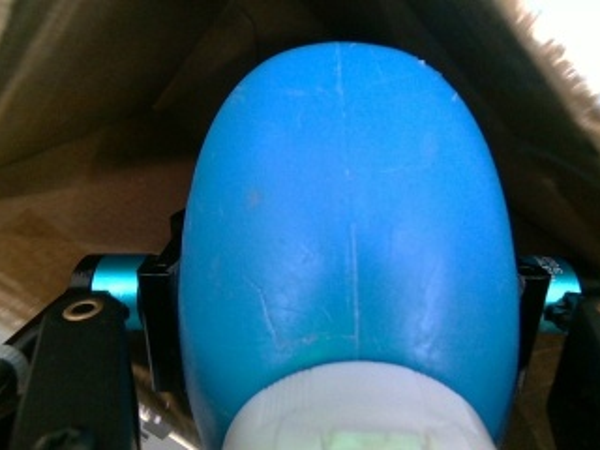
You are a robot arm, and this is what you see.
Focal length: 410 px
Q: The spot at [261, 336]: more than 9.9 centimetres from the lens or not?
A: No.
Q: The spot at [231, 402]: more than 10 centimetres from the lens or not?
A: No.
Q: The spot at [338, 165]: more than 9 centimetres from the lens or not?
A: No.
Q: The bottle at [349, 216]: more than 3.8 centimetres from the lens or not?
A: Yes.
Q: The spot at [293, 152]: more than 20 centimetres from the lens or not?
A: No.
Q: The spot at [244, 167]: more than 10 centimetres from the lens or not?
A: No.
